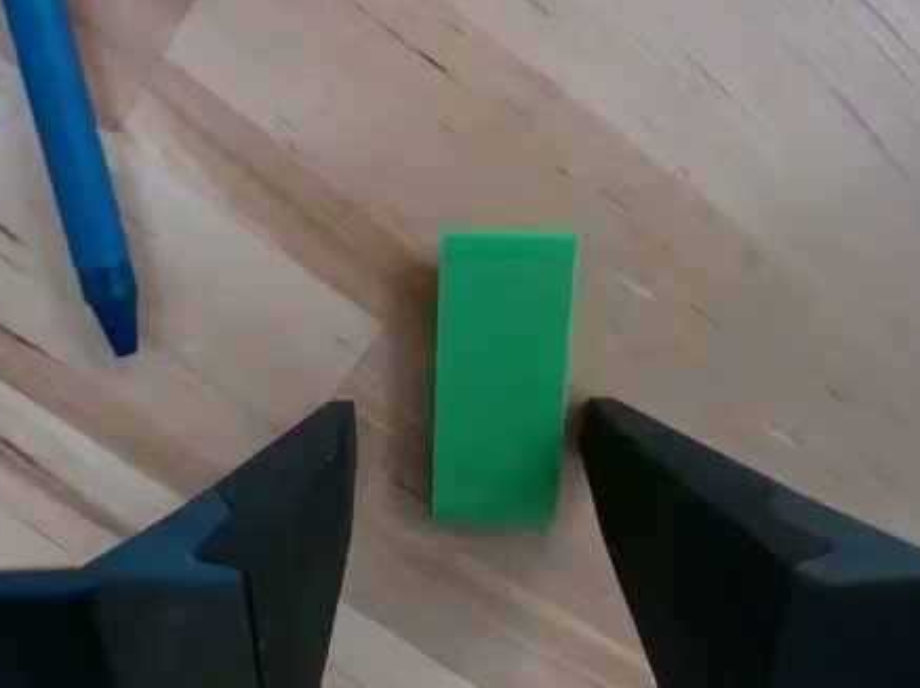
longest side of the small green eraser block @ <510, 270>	4.1 centimetres.
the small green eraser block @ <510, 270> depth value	8.8 centimetres.
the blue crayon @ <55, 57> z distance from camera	8.9 centimetres.
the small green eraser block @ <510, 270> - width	1.7 centimetres.
